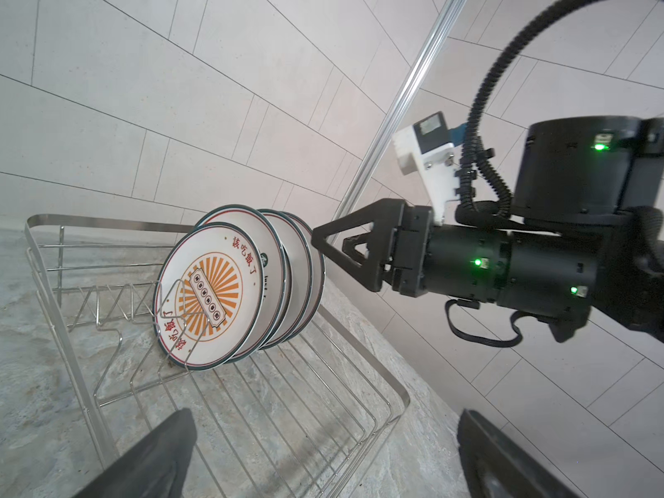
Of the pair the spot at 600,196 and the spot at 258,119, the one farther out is the spot at 258,119.
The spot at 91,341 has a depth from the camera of 0.326 meters.
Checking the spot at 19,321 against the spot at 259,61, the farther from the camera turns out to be the spot at 259,61.
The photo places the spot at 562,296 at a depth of 0.192 meters.
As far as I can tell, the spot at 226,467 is 0.289 meters from the camera.
